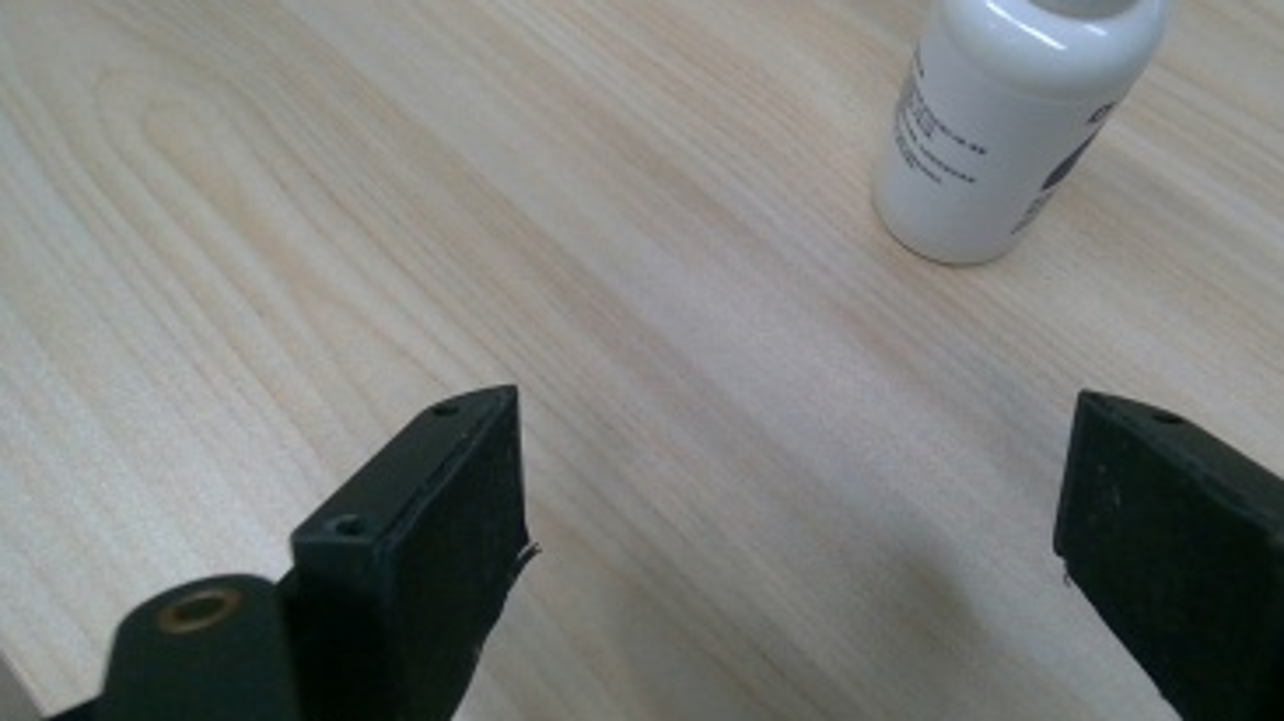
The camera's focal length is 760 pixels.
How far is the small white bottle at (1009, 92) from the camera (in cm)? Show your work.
Physical span ≈ 2.9 cm
Endpoints: (914, 57), (1101, 127)
Apparent span = √((1101 − 914)² + (127 − 57)²) = 200 px
Distance = focal length × physical span ÷ apparent span = 760 × 2.9 ÷ 200 = 11.0 cm
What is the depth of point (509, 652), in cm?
11.6
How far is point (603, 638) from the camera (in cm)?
11.8
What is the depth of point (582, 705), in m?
0.11
